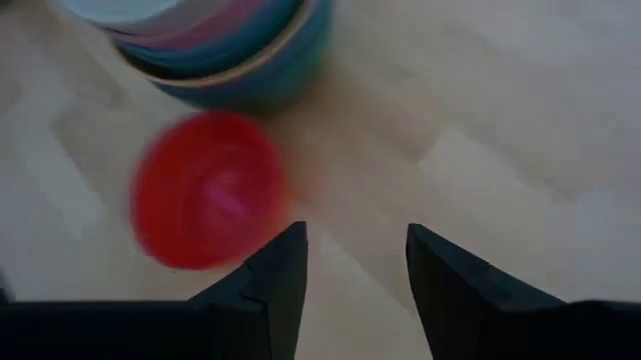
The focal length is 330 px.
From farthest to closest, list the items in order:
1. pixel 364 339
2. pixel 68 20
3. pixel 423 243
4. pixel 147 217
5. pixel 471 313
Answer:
pixel 68 20 → pixel 147 217 → pixel 364 339 → pixel 423 243 → pixel 471 313

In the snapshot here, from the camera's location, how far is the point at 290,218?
0.27 metres

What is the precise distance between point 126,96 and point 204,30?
0.707 ft

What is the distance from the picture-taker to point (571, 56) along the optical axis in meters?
0.25

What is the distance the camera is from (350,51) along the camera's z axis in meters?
0.29

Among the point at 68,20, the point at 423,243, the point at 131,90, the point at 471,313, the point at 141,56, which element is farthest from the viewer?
the point at 68,20

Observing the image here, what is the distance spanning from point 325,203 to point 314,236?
2.7 centimetres

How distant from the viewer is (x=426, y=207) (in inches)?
9.68

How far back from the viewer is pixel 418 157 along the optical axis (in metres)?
0.26

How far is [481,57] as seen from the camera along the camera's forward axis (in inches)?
10.57

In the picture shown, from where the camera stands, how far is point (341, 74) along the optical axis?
291 millimetres

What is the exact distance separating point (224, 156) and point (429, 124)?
0.17 m

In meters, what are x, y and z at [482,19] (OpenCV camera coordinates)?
(0.136, -0.139, 0.277)

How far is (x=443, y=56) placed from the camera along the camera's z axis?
0.28m

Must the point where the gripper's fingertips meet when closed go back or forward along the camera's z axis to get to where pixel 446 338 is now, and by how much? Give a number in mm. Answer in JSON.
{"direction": "back", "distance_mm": 34}

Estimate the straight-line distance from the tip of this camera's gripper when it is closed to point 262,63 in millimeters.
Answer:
148

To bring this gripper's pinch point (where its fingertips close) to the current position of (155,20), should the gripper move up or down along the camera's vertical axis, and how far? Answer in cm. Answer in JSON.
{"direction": "up", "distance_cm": 9.9}

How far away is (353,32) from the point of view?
300mm

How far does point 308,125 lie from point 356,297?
0.15 meters

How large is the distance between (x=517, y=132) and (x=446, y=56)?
0.09 metres

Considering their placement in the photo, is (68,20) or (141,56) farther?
(68,20)

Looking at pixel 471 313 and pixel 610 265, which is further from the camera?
pixel 610 265

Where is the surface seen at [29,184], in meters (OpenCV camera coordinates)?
(-0.305, 0.004, 0.332)

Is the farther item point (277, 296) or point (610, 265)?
point (610, 265)

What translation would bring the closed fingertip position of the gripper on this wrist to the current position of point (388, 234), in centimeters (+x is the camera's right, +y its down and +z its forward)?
(3.8, 2.2, 13.7)

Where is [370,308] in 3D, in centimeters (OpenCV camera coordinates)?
(3.4, 9.3, 23.5)

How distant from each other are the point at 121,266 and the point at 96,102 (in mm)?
181
